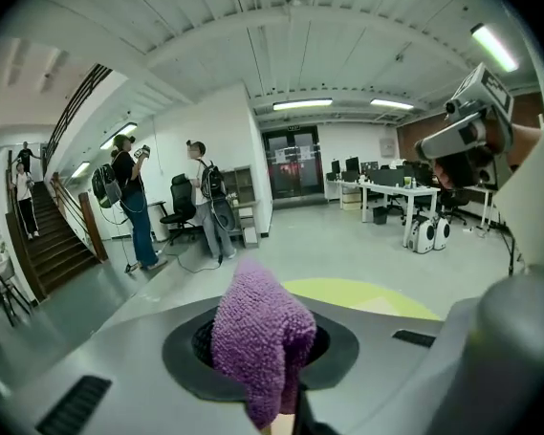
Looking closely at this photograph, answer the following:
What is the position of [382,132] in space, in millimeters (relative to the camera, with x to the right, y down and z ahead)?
(3844, -2917, 3924)

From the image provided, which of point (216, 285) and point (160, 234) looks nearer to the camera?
point (216, 285)

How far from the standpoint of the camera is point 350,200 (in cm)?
349.6

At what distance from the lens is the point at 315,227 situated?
9.243 feet

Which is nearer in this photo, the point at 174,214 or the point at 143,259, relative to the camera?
the point at 143,259

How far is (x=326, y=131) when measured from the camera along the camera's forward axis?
13.610ft

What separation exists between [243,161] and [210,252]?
5.320ft

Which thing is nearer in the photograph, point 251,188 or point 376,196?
point 251,188

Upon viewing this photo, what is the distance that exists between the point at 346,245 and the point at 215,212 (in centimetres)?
192.0

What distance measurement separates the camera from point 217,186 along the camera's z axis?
1.788m

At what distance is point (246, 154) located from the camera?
2.236 meters

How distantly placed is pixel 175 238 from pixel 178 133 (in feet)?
6.497

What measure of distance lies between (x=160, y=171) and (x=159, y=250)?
1584 mm

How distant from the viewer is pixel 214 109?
6.654 feet

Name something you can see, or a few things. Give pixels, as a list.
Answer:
- cloth [259, 345]

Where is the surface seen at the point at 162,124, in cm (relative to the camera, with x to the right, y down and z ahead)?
(-210.8, -185.6, 207.4)

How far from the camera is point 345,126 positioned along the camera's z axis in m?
4.057

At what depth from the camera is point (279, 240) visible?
2449 mm
